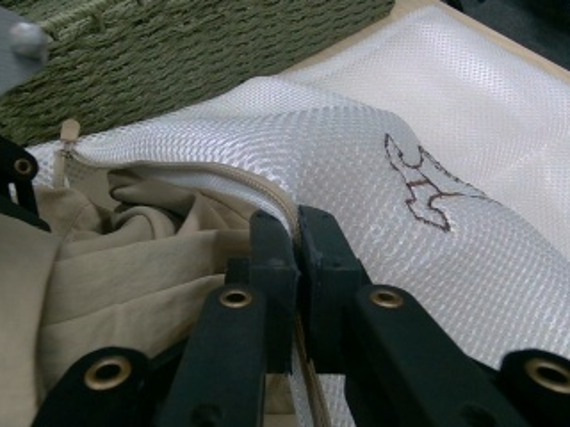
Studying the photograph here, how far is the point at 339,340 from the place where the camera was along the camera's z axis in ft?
0.268

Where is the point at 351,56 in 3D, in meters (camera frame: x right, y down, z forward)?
(0.062, -0.149, 0.370)

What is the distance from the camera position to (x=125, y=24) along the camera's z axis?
22.6cm

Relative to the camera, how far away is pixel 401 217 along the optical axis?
0.185 m

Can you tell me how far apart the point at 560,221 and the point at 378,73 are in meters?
0.187

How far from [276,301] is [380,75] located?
1.063ft

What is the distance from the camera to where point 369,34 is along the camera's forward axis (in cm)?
38.6

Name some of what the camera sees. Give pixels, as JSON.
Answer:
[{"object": "white mesh bag", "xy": [449, 107]}]

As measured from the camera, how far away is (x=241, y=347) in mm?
61

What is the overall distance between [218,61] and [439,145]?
0.614 ft

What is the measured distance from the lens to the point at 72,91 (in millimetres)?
234

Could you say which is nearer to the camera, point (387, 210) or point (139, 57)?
point (387, 210)

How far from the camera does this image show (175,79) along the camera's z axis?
281mm

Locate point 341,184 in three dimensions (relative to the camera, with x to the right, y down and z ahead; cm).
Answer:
(2.4, -1.3, 17.3)

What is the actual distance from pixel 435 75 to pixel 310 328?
1.126 ft

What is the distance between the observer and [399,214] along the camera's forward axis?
0.185 metres

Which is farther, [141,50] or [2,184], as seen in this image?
[141,50]
